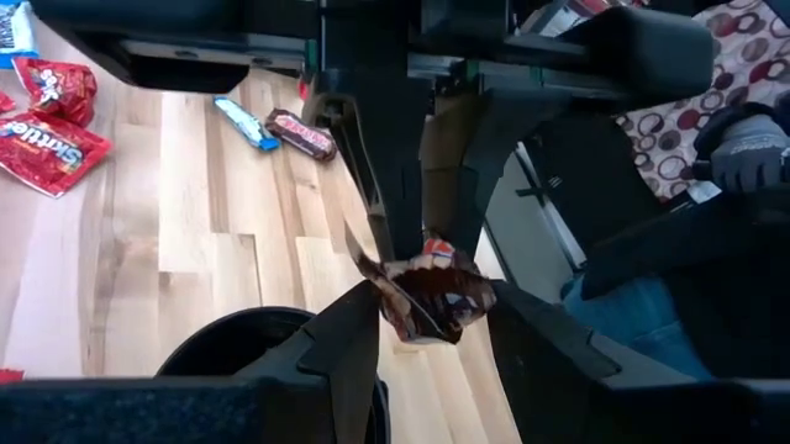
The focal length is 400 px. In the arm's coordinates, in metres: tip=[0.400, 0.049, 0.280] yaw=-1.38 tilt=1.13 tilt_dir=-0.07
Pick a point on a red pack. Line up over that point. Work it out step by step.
Red pack: at (51, 149)
Going straight down, the gripper lands at: (435, 295)
Offset right in the image ≈ -0.218 m
Offset up in the image ≈ 0.216 m
Image right, in the arm's axes = (cos(yaw), sin(yaw)) = (cos(-1.38), sin(-1.38)) = (0.190, -0.982)
Image up, in the arm's axes = (-sin(yaw), cos(yaw)) = (0.982, 0.190)
Move = offset right × image right + offset up × image up = -0.218 × (0.190, -0.982) + 0.216 × (0.982, 0.190) = (0.171, 0.255) m
New position = tip + move = (0.400, 0.049) + (0.171, 0.255) = (0.571, 0.304) m
Distance to move = √(0.171² + 0.255²) = 0.307 m
Lined up before moving (within 0.02 m)? 0.307 ≥ 0.02, so no
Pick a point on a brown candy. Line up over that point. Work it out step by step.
Brown candy: at (309, 137)
Going straight down, the gripper lands at: (435, 295)
Offset right in the image ≈ -0.006 m
Offset up in the image ≈ 0.368 m
Image right, in the arm's axes = (cos(yaw), sin(yaw)) = (cos(-1.38), sin(-1.38)) = (0.190, -0.982)
Image up, in the arm's axes = (-sin(yaw), cos(yaw)) = (0.982, 0.190)
Move = offset right × image right + offset up × image up = -0.006 × (0.190, -0.982) + 0.368 × (0.982, 0.190) = (0.360, 0.076) m
New position = tip + move = (0.400, 0.049) + (0.360, 0.076) = (0.760, 0.125) m
Distance to move = √(0.360² + 0.076²) = 0.368 m
Lined up before moving (within 0.02 m)? 0.368 ≥ 0.02, so no
